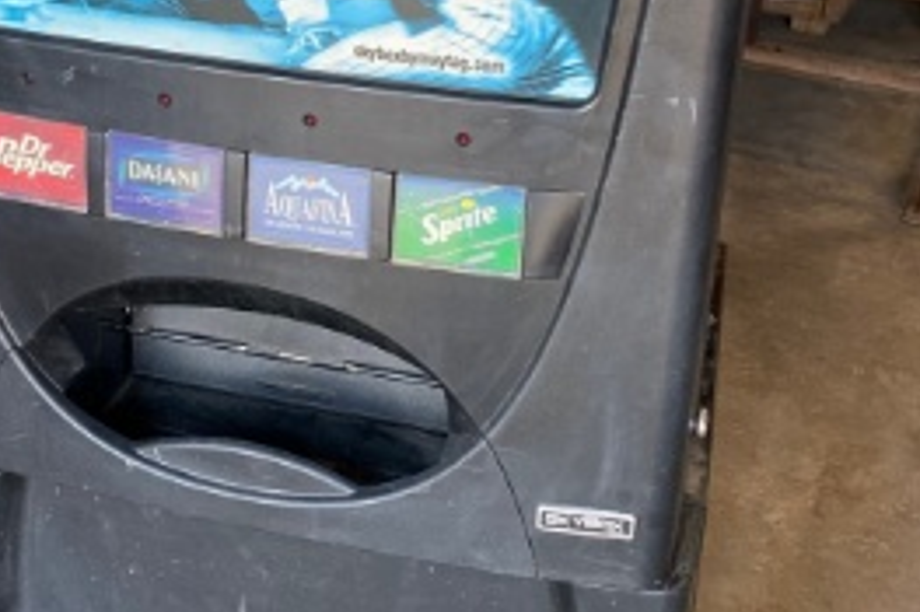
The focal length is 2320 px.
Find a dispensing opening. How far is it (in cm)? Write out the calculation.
Location: (250, 393)
Endpoints: (33, 344), (449, 442)
Size in the image = √((449 − 33)² + (442 − 344)²) = 427 px
Real size ≈ 32.1 cm
Depth = focal length × real size ÷ size in the image = 2320 × 32.1 ÷ 427 = 174.4 cm
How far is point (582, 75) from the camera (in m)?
1.49
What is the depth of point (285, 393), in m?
1.75
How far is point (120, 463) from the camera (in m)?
1.71
